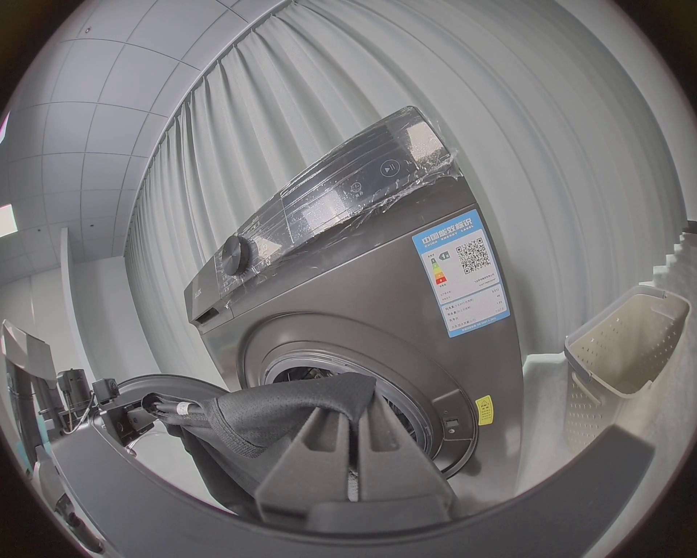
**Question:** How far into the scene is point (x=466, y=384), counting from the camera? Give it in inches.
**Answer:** ~7.1in.

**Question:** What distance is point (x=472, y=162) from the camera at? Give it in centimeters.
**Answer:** ~57.4cm.

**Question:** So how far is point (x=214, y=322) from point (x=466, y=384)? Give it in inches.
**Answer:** ~17.5in.

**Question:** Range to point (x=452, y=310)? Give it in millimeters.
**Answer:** ~171mm.

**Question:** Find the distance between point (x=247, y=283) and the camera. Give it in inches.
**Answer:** ~10.2in.

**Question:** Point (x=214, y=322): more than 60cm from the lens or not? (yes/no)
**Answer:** No.

